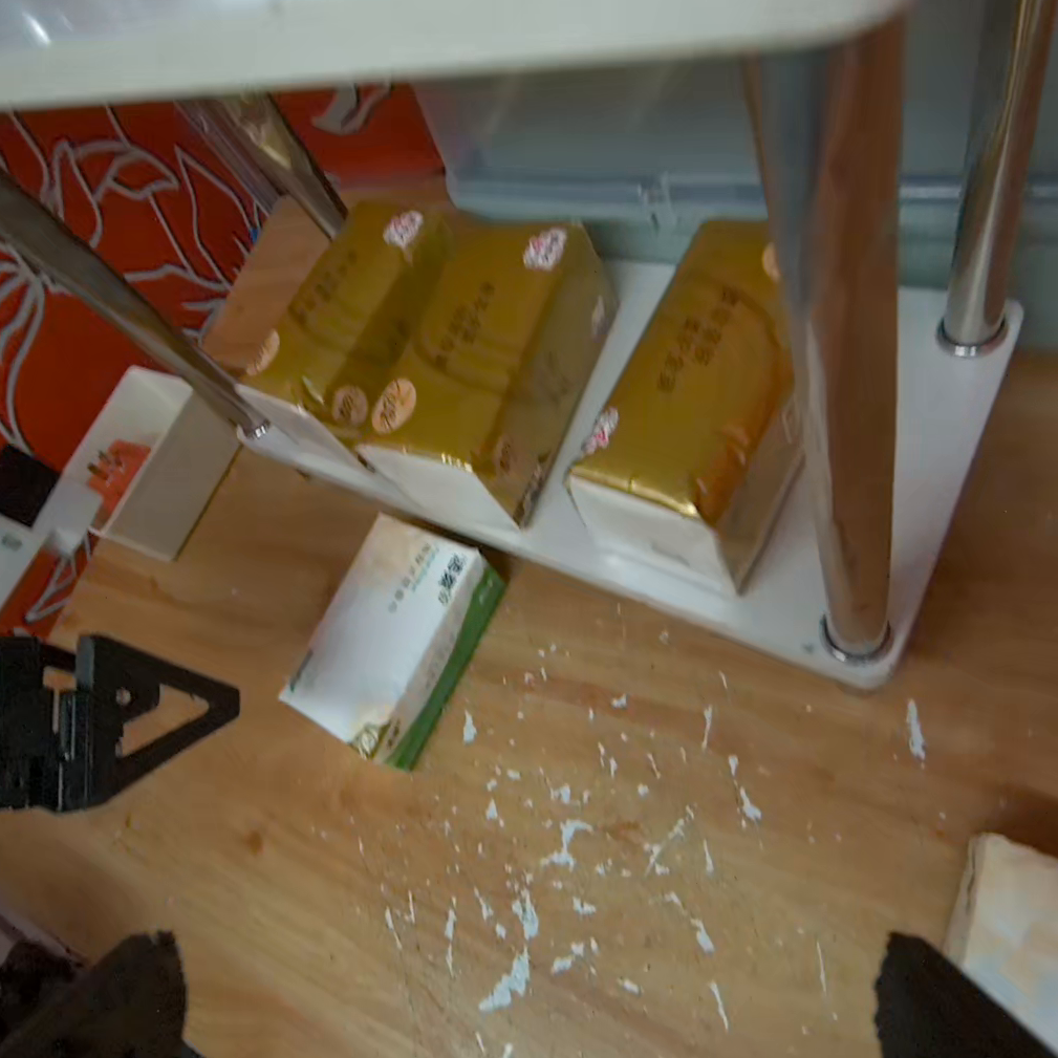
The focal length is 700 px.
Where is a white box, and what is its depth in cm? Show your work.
Pixel: (402, 627)
Edges: (331, 603), (460, 674)
Size in pixels = sqrt((460 - 331)^2 + (674 - 603)^2) = 147 px
Real size: about 9.7 cm
Depth = focal length * real size / size in pixels = 700 * 9.7 / 147 = 46.2 cm
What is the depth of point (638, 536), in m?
0.344
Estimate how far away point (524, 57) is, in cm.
11.3
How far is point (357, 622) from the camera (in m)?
0.457
